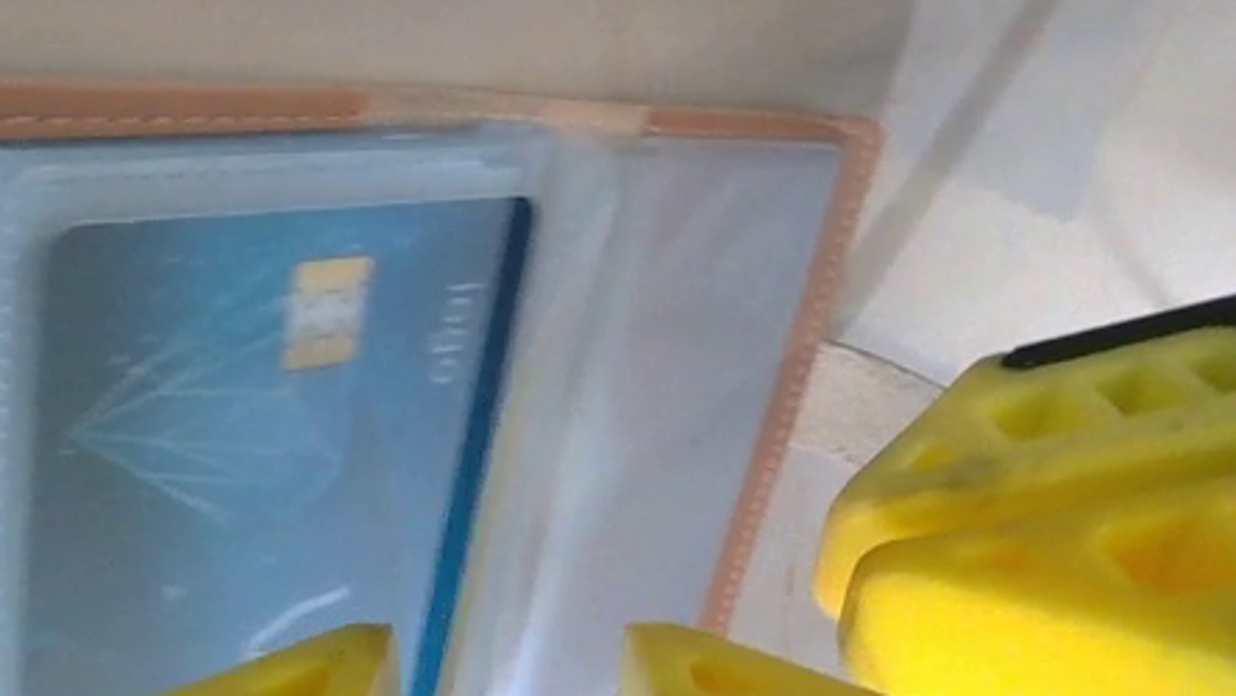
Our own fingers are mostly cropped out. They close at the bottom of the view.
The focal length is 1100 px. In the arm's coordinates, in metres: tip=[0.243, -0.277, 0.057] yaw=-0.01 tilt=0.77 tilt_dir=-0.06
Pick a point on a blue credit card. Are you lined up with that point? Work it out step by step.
Blue credit card: pixel (243, 444)
Going straight down, the gripper lands at: (274, 488)
Error right in the image ~ -0.002 m
Error up in the image ~ 0.007 m
Image right, in the arm's axes = (cos(yaw), sin(yaw)) = (cos(-0.01), sin(-0.01)) = (1.000, -0.010)
Image up, in the arm's axes = (-sin(yaw), cos(yaw)) = (0.010, 1.000)
Move = error right * image right + error up * image up = -0.002 * (1.000, -0.010) + 0.007 * (0.010, 1.000) = (-0.002, 0.007) m
Goal = tip + move = (0.243, -0.277) + (-0.002, 0.007) = (0.241, -0.270) m
Length of the move = sqrt((-0.002)**2 + 0.007**2) = 0.007 m
Lined up (within 0.02 m)? 0.007 < 0.02, so yes
